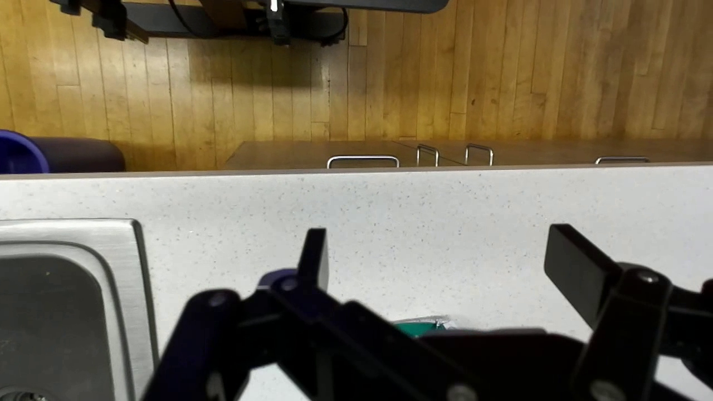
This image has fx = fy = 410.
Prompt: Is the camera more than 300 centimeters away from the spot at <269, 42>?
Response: no

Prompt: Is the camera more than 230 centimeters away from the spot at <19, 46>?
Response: no

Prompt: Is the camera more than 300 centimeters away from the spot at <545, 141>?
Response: no

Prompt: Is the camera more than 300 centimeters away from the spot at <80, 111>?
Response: no

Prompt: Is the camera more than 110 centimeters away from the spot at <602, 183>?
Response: no

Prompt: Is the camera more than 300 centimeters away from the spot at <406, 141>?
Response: no

